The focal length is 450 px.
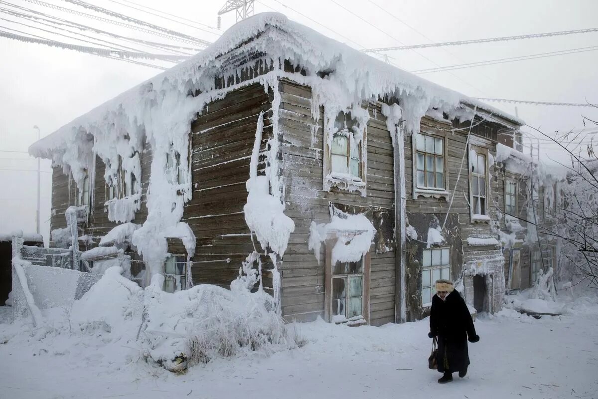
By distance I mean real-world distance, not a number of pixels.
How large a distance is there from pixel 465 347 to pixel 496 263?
9.11 m

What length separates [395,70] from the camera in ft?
32.2

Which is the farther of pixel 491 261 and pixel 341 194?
pixel 491 261

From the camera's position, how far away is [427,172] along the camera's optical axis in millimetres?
11914

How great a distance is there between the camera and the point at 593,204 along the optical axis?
1599 cm

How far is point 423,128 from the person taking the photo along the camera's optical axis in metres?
11.8

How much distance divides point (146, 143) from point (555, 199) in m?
19.3

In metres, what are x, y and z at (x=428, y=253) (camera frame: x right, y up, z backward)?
(3.35, -1.39, -11.57)

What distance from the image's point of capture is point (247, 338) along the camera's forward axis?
703 cm

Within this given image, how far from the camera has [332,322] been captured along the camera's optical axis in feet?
28.8

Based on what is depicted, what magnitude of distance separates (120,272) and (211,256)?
2104 mm

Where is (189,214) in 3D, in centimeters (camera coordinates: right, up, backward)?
(-253, -35, -1028)

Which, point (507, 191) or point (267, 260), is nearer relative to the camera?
point (267, 260)

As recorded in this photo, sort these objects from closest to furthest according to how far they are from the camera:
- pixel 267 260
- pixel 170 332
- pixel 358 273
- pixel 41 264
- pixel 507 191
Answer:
pixel 170 332 → pixel 267 260 → pixel 358 273 → pixel 41 264 → pixel 507 191

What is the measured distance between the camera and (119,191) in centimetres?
1328

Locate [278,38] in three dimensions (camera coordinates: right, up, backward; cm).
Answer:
(-37, 285, -789)

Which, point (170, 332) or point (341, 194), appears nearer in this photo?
point (170, 332)

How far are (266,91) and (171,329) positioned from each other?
459 cm

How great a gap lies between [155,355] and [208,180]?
435 cm

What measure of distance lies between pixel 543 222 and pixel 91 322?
1985 centimetres

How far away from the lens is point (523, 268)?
1975 centimetres

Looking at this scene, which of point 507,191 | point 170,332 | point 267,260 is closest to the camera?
point 170,332

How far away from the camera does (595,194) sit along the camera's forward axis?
1764 cm
